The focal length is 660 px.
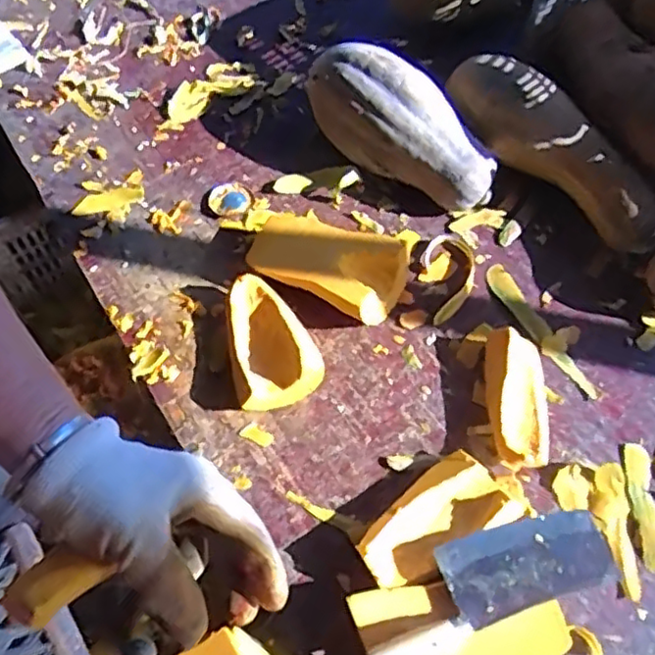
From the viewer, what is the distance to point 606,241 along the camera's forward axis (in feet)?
3.160

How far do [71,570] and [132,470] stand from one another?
0.177 ft

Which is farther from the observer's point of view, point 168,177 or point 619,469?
point 168,177

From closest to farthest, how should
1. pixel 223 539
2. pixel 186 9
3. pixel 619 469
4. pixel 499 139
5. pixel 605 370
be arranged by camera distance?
1. pixel 223 539
2. pixel 619 469
3. pixel 605 370
4. pixel 499 139
5. pixel 186 9

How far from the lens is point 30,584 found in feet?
1.028

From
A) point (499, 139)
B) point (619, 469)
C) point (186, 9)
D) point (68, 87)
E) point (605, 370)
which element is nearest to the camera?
point (619, 469)

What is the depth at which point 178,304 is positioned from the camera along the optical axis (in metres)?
0.898

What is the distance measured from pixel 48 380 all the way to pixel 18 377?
0.015m

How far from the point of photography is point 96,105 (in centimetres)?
111.2

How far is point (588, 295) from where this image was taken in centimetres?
94.9

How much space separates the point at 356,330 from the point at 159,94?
57.8cm

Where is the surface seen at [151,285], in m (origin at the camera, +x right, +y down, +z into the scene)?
(-0.243, -0.058, 0.913)

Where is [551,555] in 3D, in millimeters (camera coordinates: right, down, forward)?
(231, 235, 681)

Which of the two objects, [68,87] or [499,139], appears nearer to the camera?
[499,139]

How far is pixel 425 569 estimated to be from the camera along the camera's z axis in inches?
26.54

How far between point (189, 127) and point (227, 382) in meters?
0.485

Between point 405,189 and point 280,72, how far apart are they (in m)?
0.337

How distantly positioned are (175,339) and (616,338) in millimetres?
585

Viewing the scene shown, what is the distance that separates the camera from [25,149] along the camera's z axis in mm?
1061

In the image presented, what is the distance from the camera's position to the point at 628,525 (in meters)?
0.727

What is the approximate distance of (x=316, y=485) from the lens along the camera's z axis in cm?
76.4

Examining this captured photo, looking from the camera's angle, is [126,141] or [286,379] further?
[126,141]

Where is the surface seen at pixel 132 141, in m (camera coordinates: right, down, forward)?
(-0.318, -0.303, 1.079)
